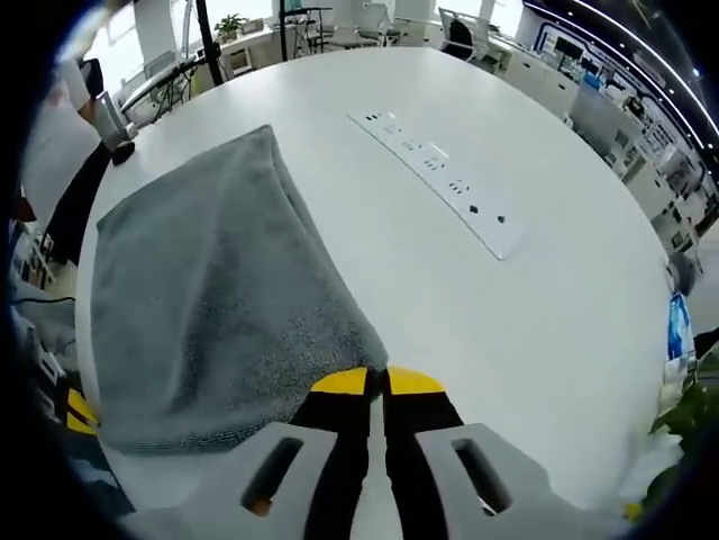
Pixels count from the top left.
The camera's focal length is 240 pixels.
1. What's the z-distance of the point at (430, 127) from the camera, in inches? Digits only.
11.8
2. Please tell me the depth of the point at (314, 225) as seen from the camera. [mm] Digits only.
208
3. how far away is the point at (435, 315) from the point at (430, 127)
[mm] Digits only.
271
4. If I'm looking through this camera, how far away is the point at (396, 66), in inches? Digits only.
17.6
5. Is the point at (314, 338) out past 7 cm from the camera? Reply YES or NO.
YES.
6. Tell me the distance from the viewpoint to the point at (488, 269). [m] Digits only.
0.200
